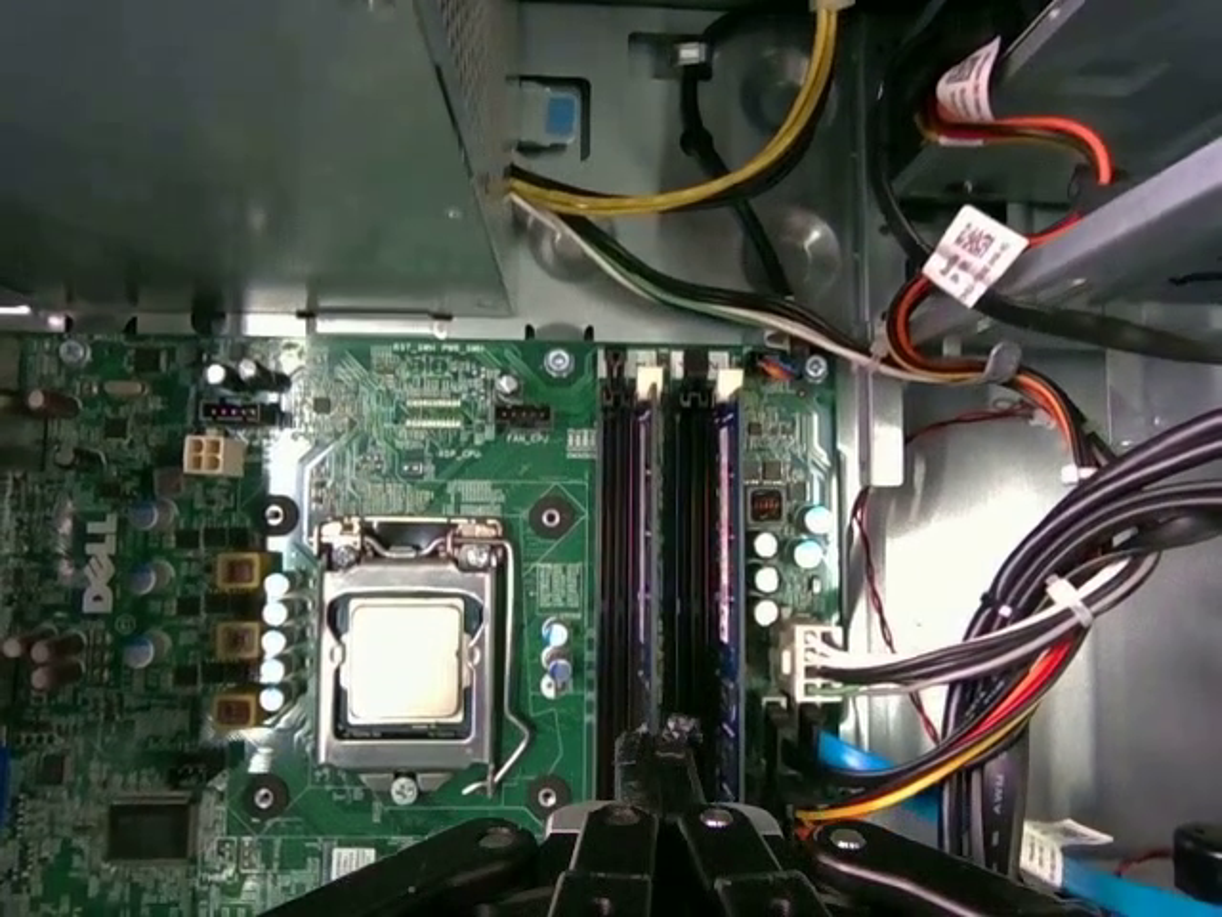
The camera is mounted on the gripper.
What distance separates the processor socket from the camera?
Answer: 7.8 inches.
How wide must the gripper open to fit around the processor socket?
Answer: 1.2 inches.
